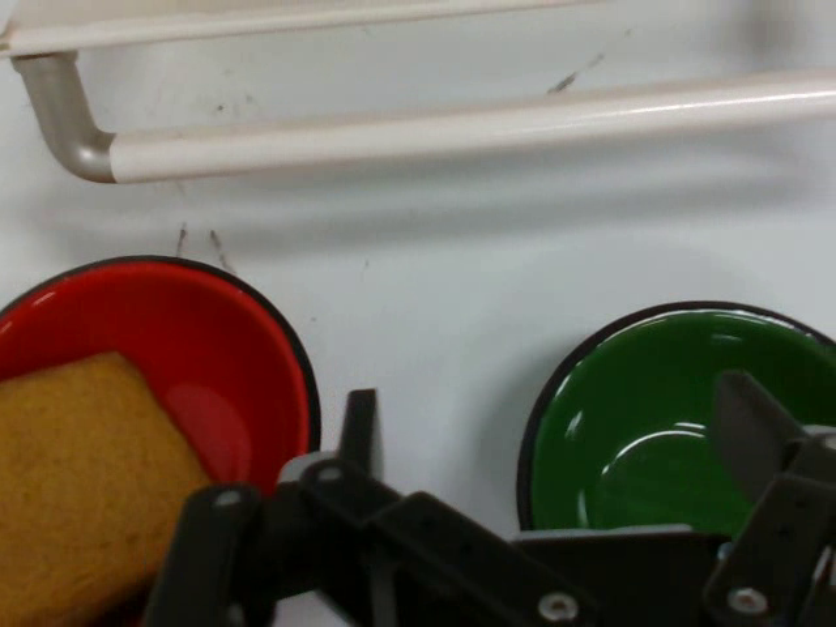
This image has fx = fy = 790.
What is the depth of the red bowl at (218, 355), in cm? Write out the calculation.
Actual size: about 12.7 cm
Opposite edges: (34, 289), (319, 422)
Size in pixels = sqrt((319 - 34)^2 + (422 - 289)^2) = 315 px
Distance = focal length * actual size / size in pixels = 790 * 12.7 / 315 = 31.9 cm
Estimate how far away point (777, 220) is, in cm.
37.7
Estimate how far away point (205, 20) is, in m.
0.25
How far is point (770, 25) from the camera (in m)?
0.42
